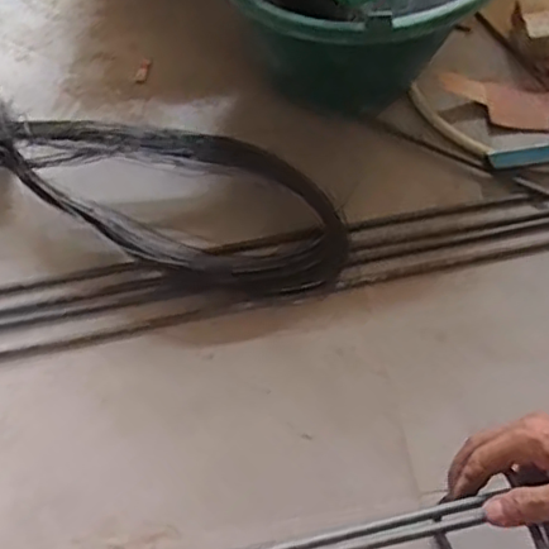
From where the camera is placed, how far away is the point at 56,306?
2.176 feet

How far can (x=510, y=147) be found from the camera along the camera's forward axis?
2.513 feet

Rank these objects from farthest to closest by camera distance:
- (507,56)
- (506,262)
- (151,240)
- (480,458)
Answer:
(507,56), (506,262), (151,240), (480,458)

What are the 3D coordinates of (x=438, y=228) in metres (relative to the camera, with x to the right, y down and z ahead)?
(0.160, -0.046, 0.730)

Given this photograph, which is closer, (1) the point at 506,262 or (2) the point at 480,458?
(2) the point at 480,458

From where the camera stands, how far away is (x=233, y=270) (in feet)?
2.181

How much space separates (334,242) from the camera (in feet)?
2.250

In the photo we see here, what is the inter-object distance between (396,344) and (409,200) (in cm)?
15.4

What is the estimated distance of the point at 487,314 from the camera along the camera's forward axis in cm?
69.9

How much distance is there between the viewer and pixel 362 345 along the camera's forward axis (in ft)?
2.196

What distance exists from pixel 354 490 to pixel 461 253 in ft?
0.812

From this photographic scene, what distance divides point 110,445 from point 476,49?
562 millimetres

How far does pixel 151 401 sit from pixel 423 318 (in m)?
0.262

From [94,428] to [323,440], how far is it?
19.7 centimetres

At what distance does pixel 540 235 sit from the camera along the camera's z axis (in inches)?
28.66

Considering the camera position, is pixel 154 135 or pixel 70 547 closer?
pixel 70 547

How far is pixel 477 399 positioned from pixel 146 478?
0.978ft

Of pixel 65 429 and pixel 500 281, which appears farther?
pixel 500 281

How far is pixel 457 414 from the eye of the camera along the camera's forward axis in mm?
656

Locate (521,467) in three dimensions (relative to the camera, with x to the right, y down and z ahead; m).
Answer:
(0.167, 0.130, 0.511)

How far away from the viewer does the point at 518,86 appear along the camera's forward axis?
31.87 inches

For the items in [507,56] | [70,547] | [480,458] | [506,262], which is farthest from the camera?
[507,56]

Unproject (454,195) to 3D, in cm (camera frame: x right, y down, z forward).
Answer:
(18.1, -8.0, 74.7)
